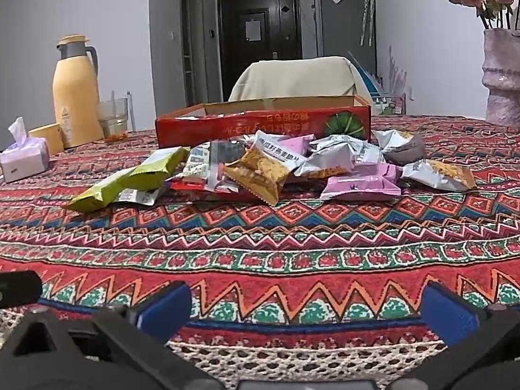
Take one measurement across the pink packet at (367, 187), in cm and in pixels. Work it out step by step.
True size ≈ 6.9 cm
Edge pixels: (324, 187), (398, 187)
Size in pixels = 398 − 324 = 74 px
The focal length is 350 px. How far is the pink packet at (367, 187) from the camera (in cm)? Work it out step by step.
Depth = focal length × true size / size in pixels = 350 × 6.9 / 74 = 32.6 cm
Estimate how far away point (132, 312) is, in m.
0.087
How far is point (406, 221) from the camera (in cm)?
28.0
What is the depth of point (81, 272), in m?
0.213
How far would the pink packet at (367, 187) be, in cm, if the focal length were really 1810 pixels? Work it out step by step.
Depth = focal length × true size / size in pixels = 1810 × 6.9 / 74 = 168.8 cm
